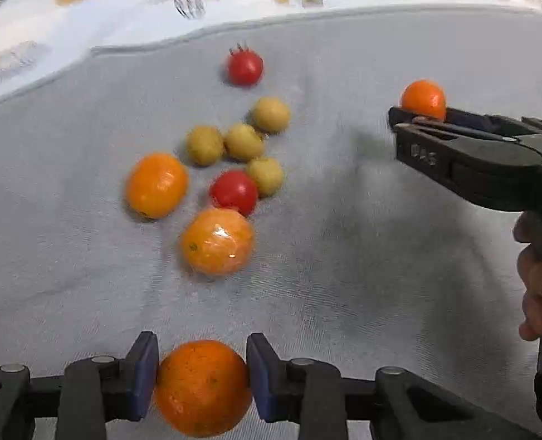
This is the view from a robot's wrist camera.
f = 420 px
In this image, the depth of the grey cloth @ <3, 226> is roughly 22 cm.
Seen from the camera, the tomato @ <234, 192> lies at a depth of 24 cm.
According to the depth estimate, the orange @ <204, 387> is 12 cm from the camera.
